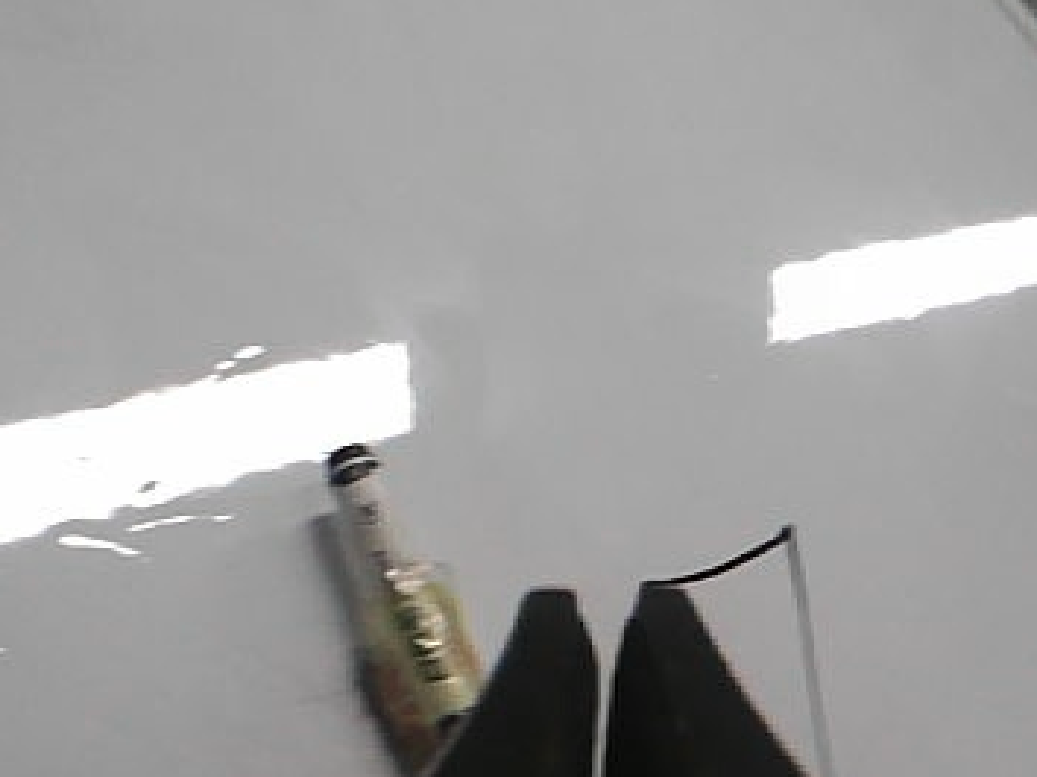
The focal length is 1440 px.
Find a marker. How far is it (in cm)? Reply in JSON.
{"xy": [420, 661], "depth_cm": 37.4}
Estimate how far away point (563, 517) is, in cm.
44.9
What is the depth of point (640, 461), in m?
0.47
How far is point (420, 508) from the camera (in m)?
0.43
